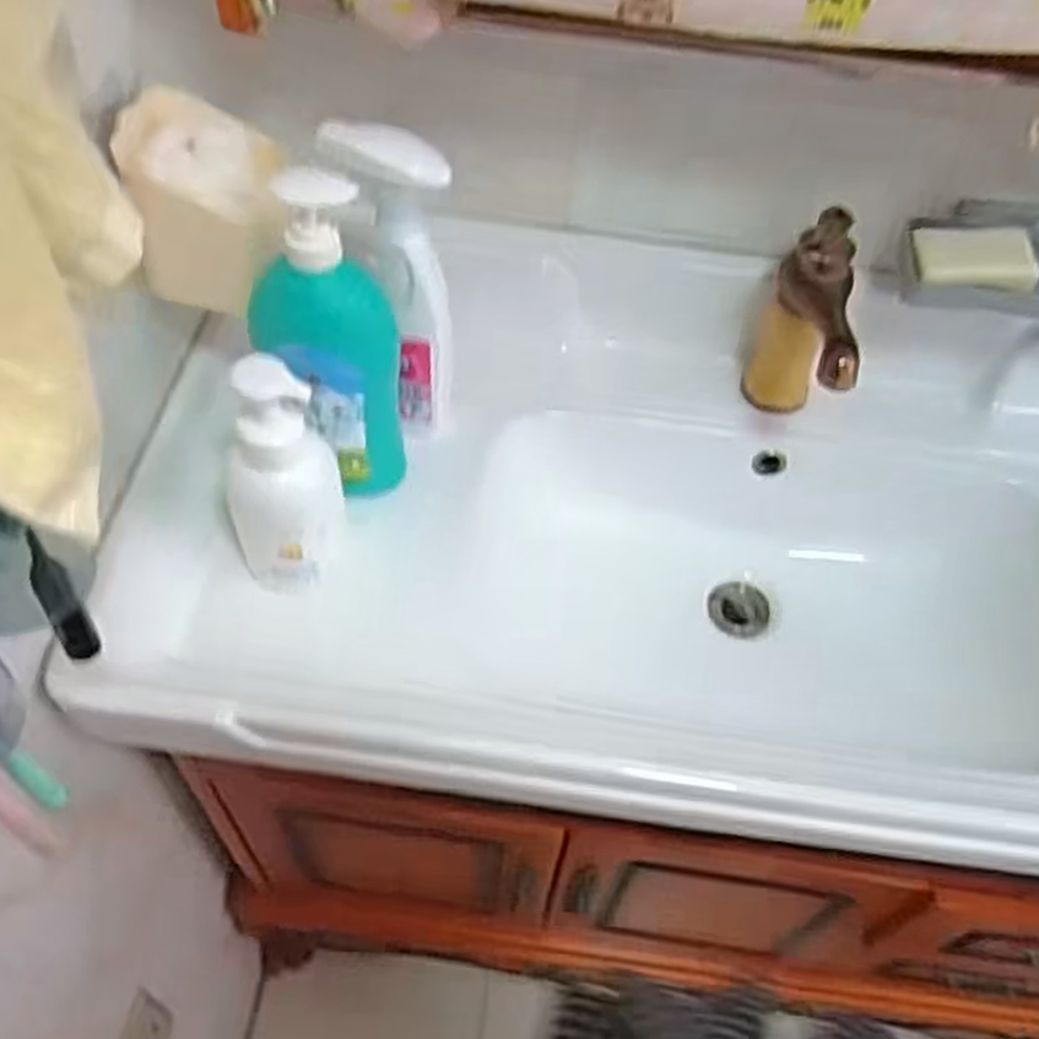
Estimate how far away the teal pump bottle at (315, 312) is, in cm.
72.4
